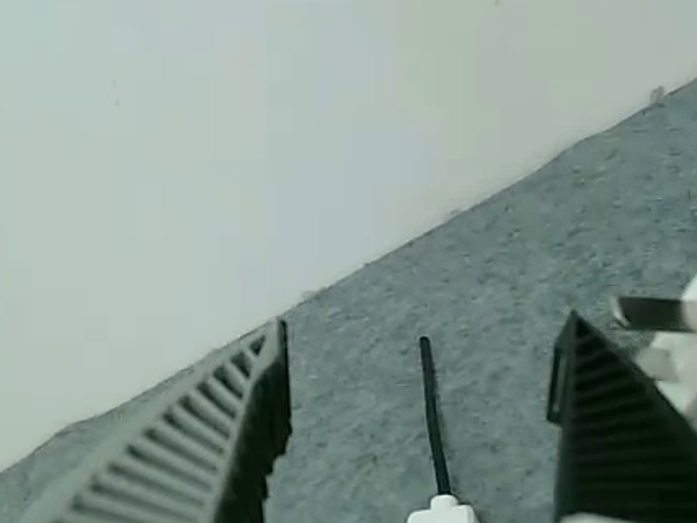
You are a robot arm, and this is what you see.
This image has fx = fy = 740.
1. Please give distance of the spot at 235,316 from the spot at 219,201.
A) 0.256m B) 0.122m C) 0.177m D) 0.084m
D) 0.084m
2. How far is the spot at 245,407 from me, looking through this camera?
A) 0.050m B) 0.103m
B) 0.103m
3. Range to the spot at 219,201?
A) 0.488m B) 0.248m C) 0.064m D) 0.126m
A) 0.488m
4. What is the depth value of the spot at 154,474?
A) 0.151m B) 0.090m C) 0.054m
B) 0.090m
5. Where along the depth axis is the spot at 173,293, counting from the camera?
A) 0.764m B) 0.500m
B) 0.500m
